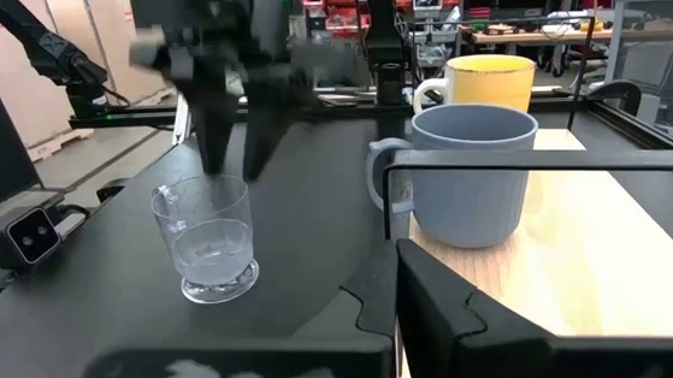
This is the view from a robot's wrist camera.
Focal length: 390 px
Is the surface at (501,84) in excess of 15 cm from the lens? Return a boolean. true
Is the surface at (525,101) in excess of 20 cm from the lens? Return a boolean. true
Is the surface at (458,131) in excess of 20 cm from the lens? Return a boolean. true
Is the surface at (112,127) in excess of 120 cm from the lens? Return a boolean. false
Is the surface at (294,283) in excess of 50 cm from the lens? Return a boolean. false
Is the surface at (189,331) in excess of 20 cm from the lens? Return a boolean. true
